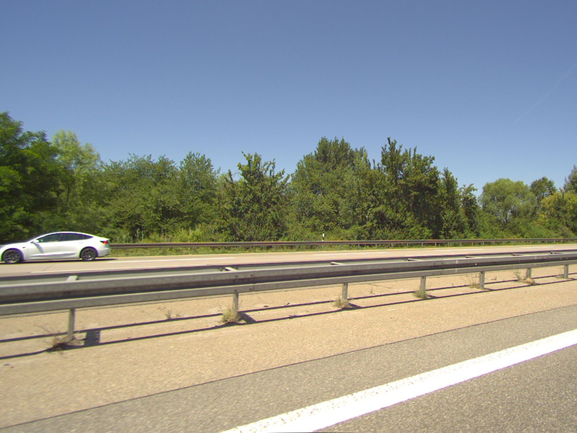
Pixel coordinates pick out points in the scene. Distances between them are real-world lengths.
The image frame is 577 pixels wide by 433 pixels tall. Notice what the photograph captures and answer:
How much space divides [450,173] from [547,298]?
128ft

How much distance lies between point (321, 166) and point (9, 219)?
47819 mm

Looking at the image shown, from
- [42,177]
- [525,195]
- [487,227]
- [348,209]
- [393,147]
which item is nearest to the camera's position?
[42,177]

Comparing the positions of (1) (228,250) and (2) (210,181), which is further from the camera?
(2) (210,181)

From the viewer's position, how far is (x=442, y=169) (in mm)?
42732

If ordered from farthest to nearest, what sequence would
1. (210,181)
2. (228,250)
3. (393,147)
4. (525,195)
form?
1. (525,195)
2. (210,181)
3. (393,147)
4. (228,250)

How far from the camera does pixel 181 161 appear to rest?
5337 cm

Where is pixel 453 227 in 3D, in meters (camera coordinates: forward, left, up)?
(39.14, -18.72, -1.25)

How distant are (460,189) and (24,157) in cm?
4172

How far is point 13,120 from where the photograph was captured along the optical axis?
2463 centimetres

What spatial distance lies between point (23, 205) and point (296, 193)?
3550 centimetres

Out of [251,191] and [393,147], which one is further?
[393,147]

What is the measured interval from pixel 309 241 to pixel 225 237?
21.6 ft

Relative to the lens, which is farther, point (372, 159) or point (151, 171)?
point (151, 171)

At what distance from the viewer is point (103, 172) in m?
27.5

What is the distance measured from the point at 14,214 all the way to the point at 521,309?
87.8 ft

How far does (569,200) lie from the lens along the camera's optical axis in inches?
2156

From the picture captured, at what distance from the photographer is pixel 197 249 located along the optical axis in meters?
24.9

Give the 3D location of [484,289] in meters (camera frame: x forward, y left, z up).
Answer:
(7.61, -4.38, -1.56)

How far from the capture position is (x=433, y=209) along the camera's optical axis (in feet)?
128

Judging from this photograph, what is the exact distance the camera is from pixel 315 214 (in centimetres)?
5651

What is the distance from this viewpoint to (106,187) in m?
27.3

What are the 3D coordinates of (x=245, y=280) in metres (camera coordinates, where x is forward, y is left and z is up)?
(5.06, 0.61, -0.86)
